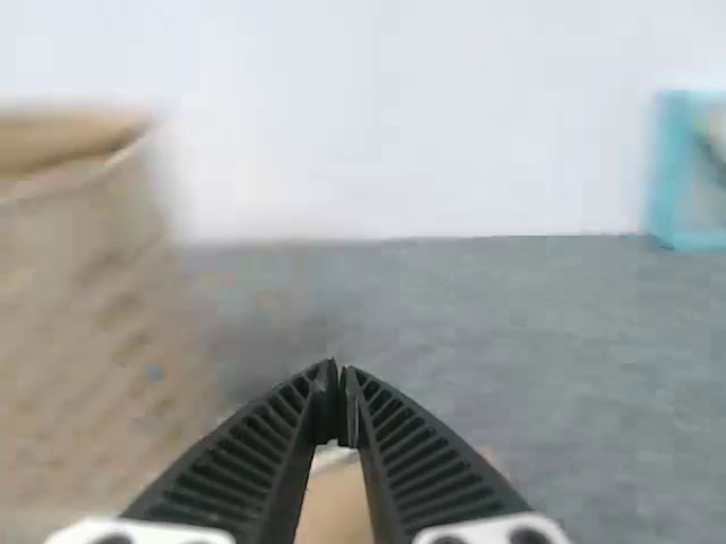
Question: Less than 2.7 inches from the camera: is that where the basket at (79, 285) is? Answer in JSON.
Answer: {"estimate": false}

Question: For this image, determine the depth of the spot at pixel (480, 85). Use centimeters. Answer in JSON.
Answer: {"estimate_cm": 41.0}

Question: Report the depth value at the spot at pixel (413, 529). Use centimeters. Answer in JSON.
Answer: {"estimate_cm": 7.7}

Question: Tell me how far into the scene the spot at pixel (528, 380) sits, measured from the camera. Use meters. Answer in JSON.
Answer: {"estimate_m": 0.281}

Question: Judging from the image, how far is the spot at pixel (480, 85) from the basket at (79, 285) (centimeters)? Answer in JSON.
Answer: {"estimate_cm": 34.9}

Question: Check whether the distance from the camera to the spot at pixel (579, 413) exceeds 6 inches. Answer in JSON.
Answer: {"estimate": true}

